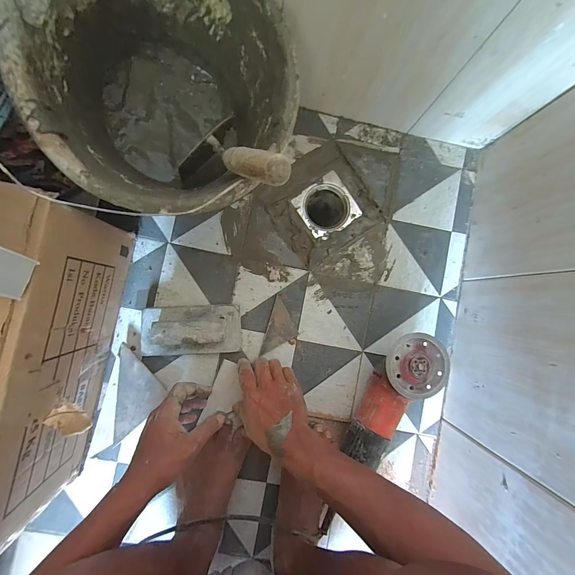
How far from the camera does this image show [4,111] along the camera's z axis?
0.29m

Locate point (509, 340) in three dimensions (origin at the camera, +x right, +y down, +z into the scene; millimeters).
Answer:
(317, 76, 409)

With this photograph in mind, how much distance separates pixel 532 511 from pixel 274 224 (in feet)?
1.69

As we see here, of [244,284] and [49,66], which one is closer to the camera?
[49,66]

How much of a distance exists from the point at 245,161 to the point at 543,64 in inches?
16.01

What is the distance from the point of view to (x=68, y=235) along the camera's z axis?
0.31 m

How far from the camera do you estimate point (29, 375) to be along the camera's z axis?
29.1 cm

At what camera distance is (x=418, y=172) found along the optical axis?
54.1 cm

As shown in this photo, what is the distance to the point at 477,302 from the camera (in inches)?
19.05

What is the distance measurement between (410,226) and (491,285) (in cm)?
16.6

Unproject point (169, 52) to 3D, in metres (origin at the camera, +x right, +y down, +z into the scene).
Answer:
(-0.182, -0.363, 0.443)

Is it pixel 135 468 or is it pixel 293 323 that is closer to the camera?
pixel 135 468

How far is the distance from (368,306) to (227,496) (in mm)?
387

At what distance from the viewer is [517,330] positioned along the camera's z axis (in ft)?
1.31

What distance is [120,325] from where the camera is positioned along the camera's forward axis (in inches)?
18.97

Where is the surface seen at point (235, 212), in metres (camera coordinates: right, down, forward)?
(-0.092, -0.133, 0.508)

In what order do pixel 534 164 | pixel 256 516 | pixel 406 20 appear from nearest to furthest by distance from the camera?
pixel 406 20
pixel 534 164
pixel 256 516

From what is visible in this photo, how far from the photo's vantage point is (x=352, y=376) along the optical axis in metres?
0.52

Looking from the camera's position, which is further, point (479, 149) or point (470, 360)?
point (479, 149)

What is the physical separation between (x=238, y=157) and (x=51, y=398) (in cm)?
35.4

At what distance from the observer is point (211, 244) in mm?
503

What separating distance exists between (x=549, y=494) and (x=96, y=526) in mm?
492

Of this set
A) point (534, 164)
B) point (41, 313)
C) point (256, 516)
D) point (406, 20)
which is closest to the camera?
point (41, 313)
